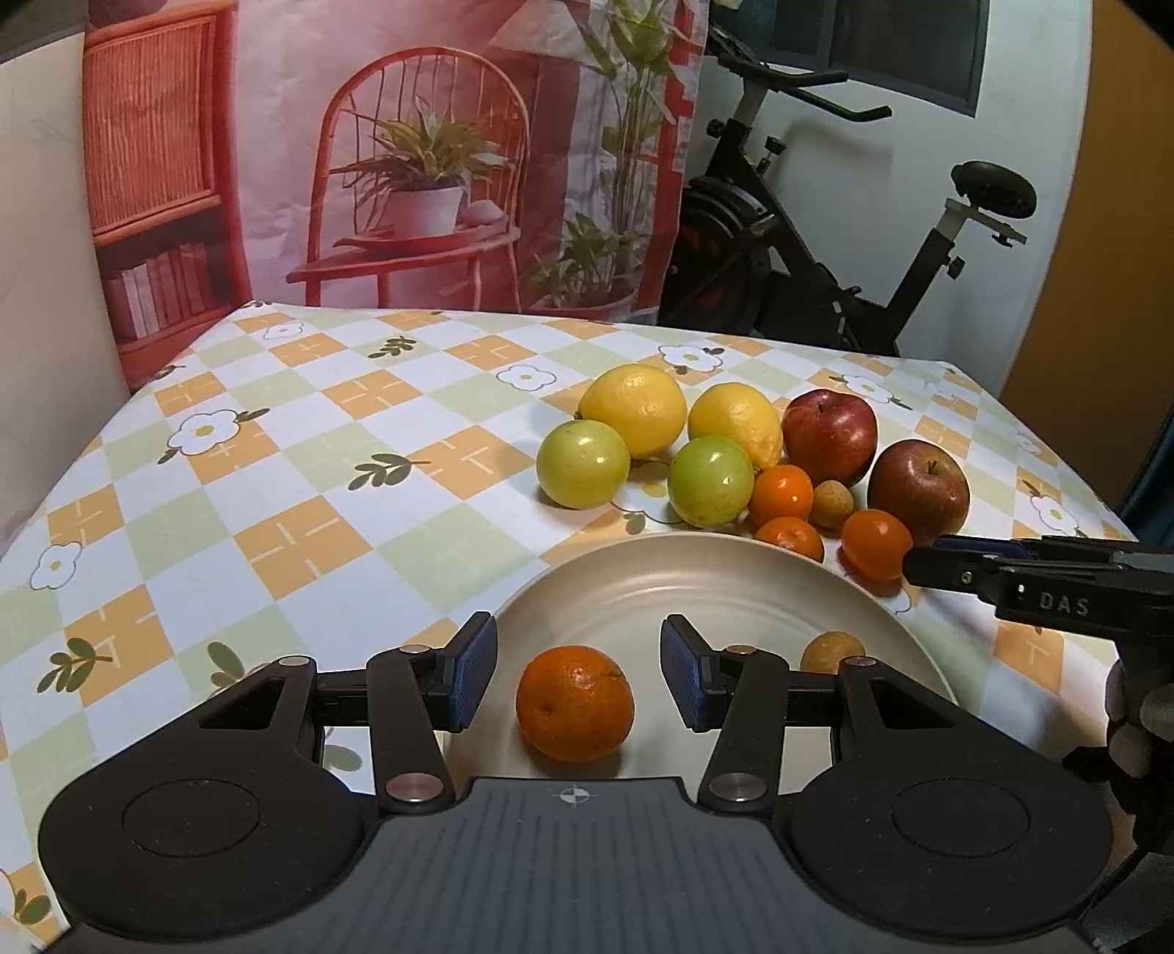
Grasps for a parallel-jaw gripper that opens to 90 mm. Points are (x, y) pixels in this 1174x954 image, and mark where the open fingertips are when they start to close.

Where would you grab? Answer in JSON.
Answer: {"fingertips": [[527, 467], [637, 500]]}

